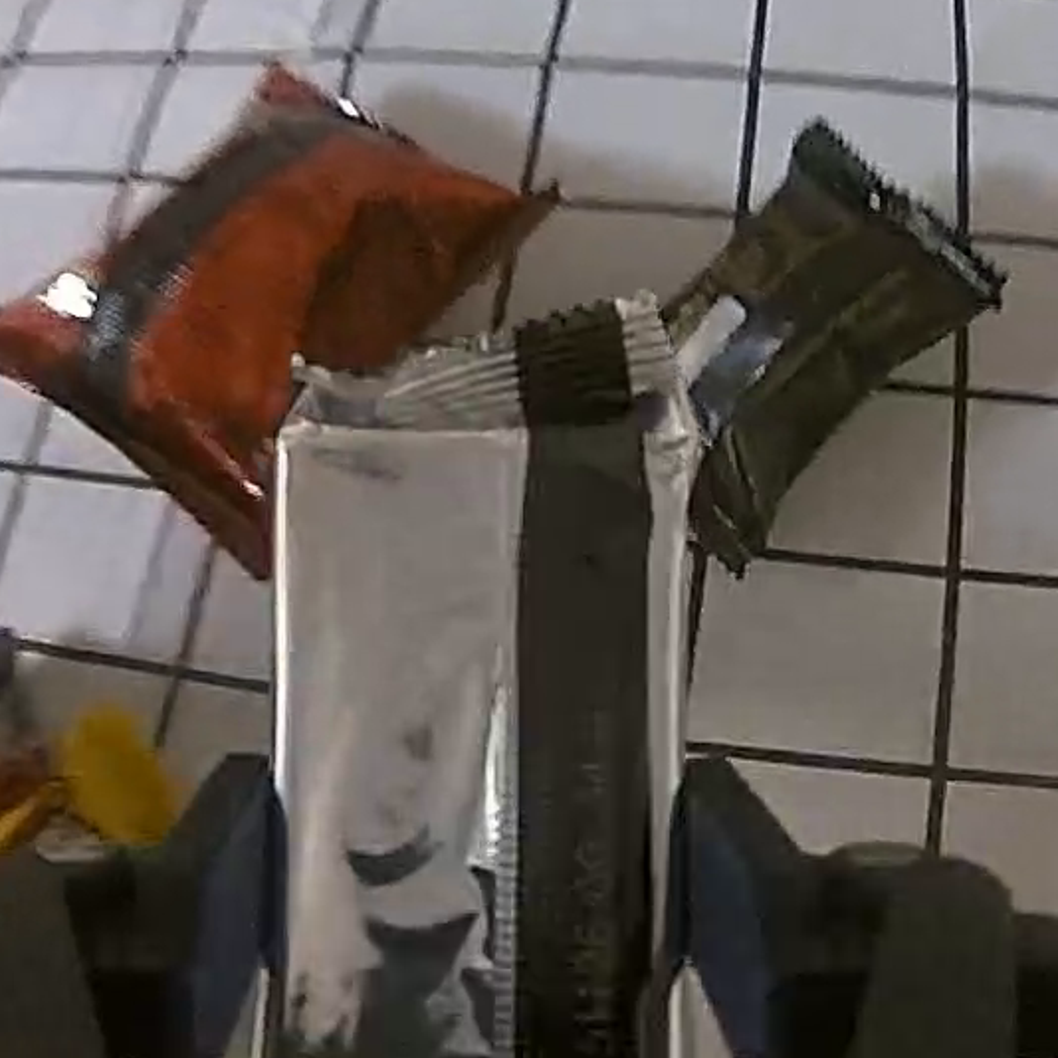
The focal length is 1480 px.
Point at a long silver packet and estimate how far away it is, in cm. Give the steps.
Location: (484, 516)
Endpoints: (275, 740), (679, 757)
Size in the image = √((679 - 275)² + (757 - 740)²) = 404 px
Actual size ≈ 3.7 cm
Depth = focal length · actual size / size in the image = 1480 · 3.7 / 404 = 13.6 cm
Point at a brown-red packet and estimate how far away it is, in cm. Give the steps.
Location: (317, 238)
Endpoints: (119, 446), (373, 119)
Size in the image = √((373 - 119)² + (446 - 119)²) = 414 px
Actual size ≈ 7.9 cm
Depth = focal length · actual size / size in the image = 1480 · 7.9 / 414 = 28.2 cm
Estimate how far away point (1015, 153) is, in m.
0.303
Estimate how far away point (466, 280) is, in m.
0.288
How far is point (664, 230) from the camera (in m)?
0.307
